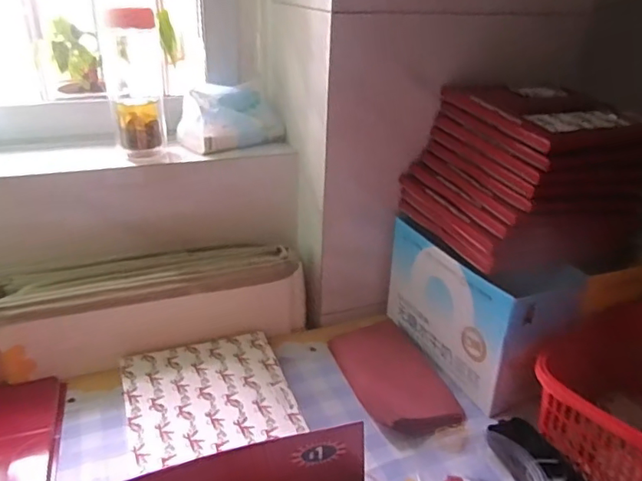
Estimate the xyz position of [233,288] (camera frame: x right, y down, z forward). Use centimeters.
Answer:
(-11.2, 6.2, 69.4)

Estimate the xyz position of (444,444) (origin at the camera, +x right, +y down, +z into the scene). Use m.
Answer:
(0.133, 0.220, 0.579)

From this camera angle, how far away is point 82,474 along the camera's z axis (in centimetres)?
54.1

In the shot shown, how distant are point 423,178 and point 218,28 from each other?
1.211 ft

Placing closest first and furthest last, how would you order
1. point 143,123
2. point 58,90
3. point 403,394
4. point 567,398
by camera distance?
point 567,398 < point 403,394 < point 143,123 < point 58,90

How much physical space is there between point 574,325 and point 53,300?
599 millimetres

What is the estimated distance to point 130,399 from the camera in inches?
23.68

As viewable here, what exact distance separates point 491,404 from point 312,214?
0.331m

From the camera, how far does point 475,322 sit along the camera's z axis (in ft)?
2.003

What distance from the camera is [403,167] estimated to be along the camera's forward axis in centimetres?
73.5

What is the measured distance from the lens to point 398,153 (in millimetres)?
730

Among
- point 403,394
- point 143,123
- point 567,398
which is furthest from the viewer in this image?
point 143,123

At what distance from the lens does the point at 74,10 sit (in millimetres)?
981

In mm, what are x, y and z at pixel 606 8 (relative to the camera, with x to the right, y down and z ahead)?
(622, -507, 1172)

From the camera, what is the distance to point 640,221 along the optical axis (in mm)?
636

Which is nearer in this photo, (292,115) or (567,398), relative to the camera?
(567,398)

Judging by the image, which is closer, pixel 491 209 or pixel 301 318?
pixel 491 209

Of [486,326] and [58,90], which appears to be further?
[58,90]

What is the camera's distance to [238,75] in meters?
0.814

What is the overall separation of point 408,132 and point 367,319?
279mm

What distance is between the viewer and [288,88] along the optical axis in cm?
75.6

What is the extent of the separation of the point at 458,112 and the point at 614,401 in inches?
15.72

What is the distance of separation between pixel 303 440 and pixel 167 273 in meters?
0.439
